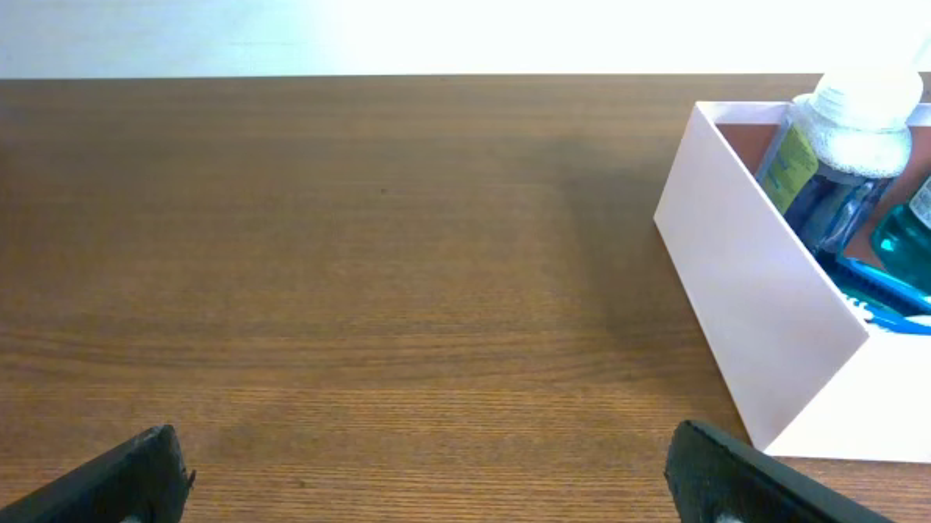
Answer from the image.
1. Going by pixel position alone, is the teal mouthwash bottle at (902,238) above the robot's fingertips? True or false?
True.
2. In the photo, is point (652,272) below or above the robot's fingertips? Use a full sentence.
In the photo, point (652,272) is above the robot's fingertips.
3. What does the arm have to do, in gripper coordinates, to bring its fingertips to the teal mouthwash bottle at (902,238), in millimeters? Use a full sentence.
The TCP reaches the teal mouthwash bottle at (902,238) after a tool-frame translation of 308 millimeters to the right, 53 millimeters down and 237 millimeters forward.
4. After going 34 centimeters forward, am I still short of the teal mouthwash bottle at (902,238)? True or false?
false
